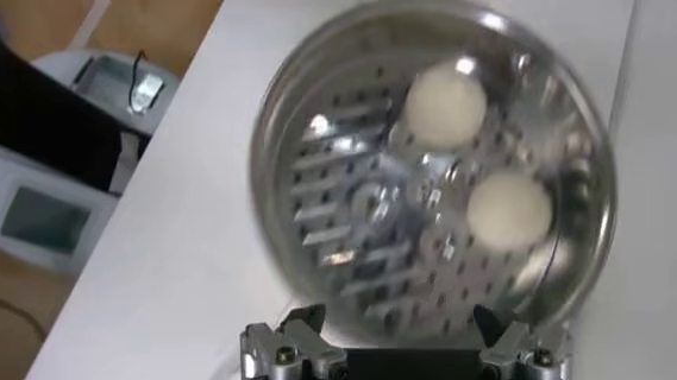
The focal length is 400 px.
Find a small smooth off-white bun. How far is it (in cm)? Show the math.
Location: (509, 214)
Opposite edges: (469, 223), (548, 197)
Apparent span = sqrt((548 - 469)^2 + (223 - 197)^2) = 83 px
True span ≈ 7.1 cm
Depth = focal length * true span / apparent span = 400 * 7.1 / 83 = 34.2 cm
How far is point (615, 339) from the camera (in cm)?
50.7
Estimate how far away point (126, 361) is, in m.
0.43
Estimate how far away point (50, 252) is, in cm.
91.5
